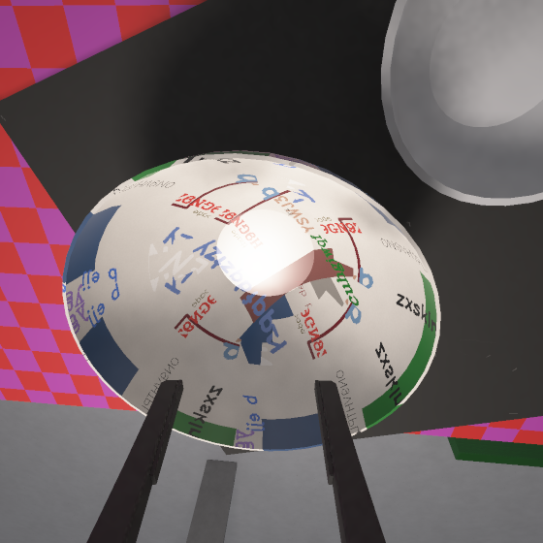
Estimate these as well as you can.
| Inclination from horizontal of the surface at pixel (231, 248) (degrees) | 0 |
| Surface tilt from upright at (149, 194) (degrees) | 25 |
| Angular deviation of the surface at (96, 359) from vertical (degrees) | 8 |
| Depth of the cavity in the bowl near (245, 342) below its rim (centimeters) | 7.0 |
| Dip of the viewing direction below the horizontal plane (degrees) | 58 |
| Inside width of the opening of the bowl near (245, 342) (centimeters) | 13.8 |
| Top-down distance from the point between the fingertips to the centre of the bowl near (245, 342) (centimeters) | 0.4 |
